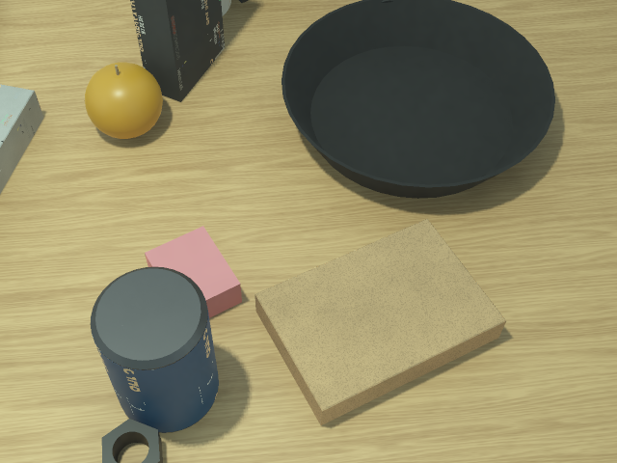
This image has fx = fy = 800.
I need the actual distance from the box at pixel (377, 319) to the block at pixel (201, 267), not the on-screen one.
It's about 141 millimeters.
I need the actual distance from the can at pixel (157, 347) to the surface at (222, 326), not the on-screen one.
It's about 136 millimeters.
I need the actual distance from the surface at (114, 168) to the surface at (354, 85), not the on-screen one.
It's about 240 millimeters.
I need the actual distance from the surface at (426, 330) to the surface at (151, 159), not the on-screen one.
It's about 293 millimeters.
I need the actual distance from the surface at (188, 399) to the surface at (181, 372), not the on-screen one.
It's about 41 millimeters.
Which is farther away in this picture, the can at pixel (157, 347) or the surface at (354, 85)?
The more distant is the surface at (354, 85).
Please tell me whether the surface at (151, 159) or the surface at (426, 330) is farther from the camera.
The farther one is the surface at (151, 159).
